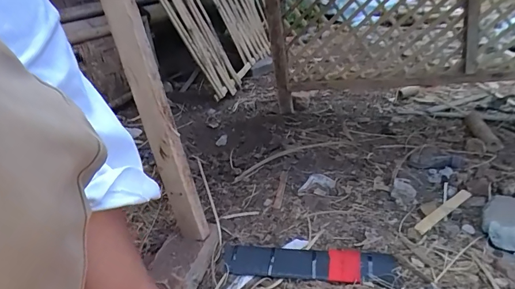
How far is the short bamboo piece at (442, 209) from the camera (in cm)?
79.8
